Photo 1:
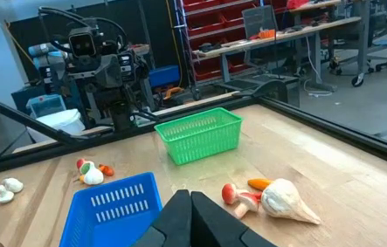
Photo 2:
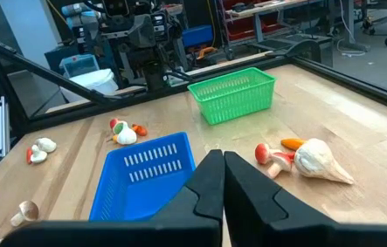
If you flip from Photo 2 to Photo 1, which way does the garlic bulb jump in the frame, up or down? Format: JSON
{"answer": "down"}
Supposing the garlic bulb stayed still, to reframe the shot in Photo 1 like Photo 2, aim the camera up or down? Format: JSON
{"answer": "down"}
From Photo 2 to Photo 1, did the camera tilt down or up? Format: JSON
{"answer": "up"}
